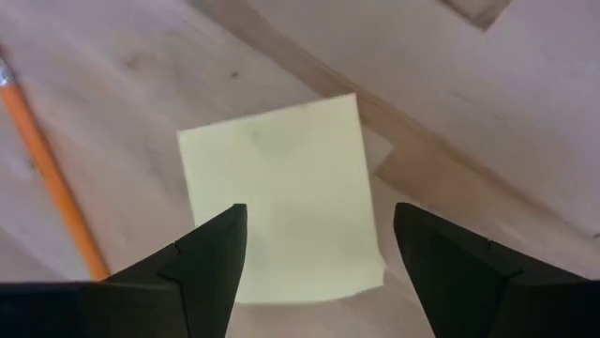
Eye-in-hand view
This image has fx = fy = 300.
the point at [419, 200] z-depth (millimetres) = 114
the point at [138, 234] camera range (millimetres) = 156
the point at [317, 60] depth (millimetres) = 108
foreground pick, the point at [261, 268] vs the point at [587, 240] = point at [587, 240]
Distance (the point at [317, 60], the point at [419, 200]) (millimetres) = 63
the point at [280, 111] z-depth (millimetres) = 117
